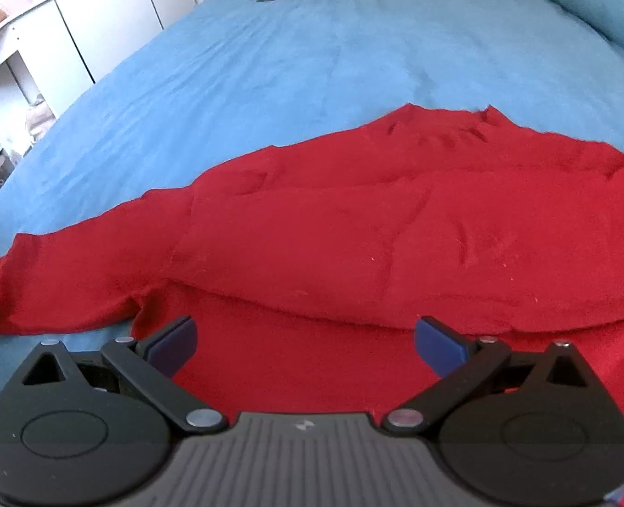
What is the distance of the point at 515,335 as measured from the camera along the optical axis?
16.0cm

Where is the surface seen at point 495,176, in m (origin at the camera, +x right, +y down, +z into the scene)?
(0.142, -0.059, 0.233)

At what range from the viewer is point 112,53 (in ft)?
2.467

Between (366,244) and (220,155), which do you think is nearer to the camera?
(366,244)

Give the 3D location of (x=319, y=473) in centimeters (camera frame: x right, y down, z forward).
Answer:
(0.1, 3.4, 4.5)

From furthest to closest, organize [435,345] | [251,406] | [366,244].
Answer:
[366,244] > [251,406] > [435,345]

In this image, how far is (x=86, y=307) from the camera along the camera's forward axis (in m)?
0.230

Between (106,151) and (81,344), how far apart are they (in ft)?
1.050

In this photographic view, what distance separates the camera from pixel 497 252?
0.629ft

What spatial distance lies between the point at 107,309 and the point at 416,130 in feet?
0.988

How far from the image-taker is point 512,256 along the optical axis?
0.187 m

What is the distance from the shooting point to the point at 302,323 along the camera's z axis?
19.0 centimetres

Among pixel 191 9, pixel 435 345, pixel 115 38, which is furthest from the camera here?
pixel 191 9

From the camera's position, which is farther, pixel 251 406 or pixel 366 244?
pixel 366 244

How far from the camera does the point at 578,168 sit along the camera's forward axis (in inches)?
8.75

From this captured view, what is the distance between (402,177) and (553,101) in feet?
0.820

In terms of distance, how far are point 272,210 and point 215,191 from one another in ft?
0.217

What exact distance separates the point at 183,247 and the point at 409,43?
487 millimetres

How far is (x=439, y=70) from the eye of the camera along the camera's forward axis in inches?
15.14

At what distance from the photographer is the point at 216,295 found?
0.214 metres

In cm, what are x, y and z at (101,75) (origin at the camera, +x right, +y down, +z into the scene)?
(-59.3, -50.2, 73.6)

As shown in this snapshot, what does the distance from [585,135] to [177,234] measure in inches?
15.84

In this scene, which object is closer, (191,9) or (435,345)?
(435,345)
